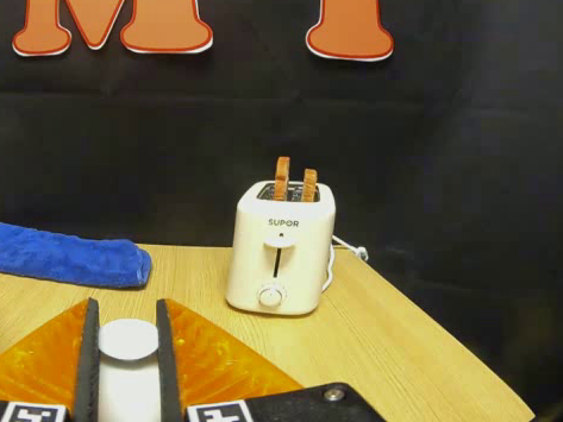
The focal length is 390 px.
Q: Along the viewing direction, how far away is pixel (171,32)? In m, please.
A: 0.497 m
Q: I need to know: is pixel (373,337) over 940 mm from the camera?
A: No
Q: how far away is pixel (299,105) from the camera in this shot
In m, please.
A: 0.558 m
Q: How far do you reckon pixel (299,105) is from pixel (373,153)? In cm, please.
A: 14.9 cm
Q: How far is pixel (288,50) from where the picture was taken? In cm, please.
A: 52.2 cm
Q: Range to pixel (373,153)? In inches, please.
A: 23.4 in
